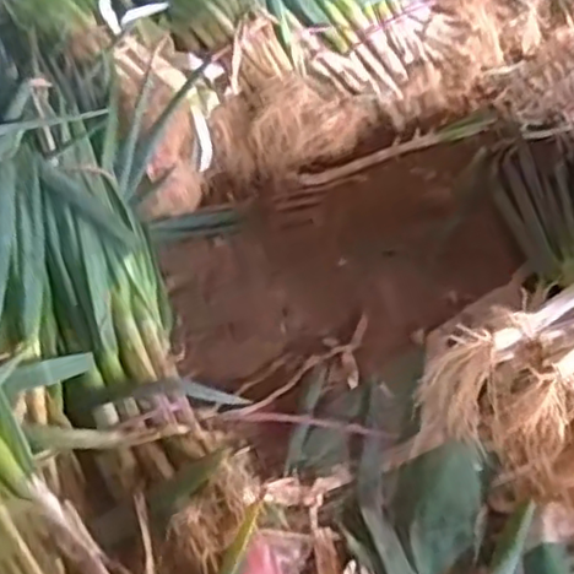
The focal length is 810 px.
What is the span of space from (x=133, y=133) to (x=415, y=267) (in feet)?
1.72

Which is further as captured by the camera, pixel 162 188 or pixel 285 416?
pixel 162 188

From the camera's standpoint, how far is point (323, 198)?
1529 millimetres

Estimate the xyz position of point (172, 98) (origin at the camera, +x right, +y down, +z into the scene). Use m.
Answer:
(-0.192, -0.317, 1.358)

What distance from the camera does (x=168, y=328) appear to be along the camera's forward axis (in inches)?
44.37

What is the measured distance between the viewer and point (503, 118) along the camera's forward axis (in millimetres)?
1785

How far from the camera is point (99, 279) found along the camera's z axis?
108.2cm

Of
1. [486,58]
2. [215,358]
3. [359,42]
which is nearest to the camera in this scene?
[215,358]

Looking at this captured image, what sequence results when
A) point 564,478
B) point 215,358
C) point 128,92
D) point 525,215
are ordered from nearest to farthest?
point 564,478, point 215,358, point 128,92, point 525,215

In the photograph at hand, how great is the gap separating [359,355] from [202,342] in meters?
0.24

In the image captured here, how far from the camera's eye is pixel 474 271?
137.0 cm

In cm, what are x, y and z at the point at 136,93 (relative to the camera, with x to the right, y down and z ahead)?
(-24.5, -31.6, 132.2)

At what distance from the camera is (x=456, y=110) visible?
6.056ft

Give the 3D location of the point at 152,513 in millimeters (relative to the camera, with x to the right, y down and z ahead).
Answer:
(-146, 247, 886)

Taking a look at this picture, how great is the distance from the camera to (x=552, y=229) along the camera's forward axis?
140.3 centimetres

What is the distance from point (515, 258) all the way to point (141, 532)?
828 millimetres

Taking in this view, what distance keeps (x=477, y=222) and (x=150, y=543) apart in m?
0.89

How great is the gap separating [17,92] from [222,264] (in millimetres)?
414

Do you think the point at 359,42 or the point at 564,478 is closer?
the point at 564,478

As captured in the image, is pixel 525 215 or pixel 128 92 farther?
pixel 525 215

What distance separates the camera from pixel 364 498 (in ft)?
3.31

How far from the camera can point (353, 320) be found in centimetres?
126.7

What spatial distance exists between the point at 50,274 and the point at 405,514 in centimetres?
55.2
